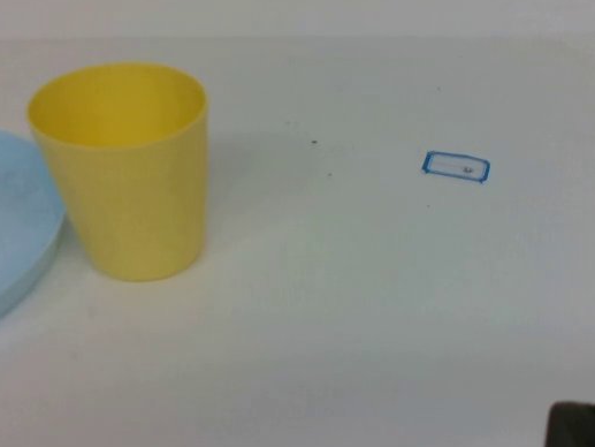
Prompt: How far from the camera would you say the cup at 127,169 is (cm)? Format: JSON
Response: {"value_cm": 29.3}

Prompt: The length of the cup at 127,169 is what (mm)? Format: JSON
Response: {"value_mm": 102}

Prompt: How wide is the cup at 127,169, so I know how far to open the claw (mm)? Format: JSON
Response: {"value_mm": 66}

